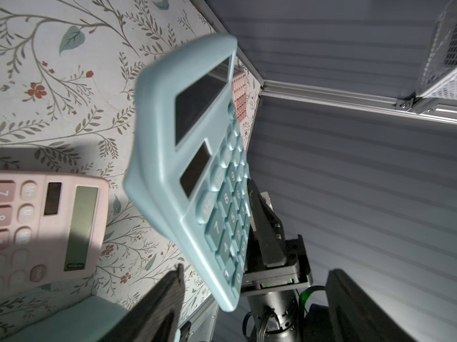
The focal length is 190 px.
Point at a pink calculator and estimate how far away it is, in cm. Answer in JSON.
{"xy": [42, 211], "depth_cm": 19.2}
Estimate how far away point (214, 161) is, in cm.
9.5
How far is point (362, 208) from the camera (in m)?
0.597
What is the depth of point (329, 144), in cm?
63.1
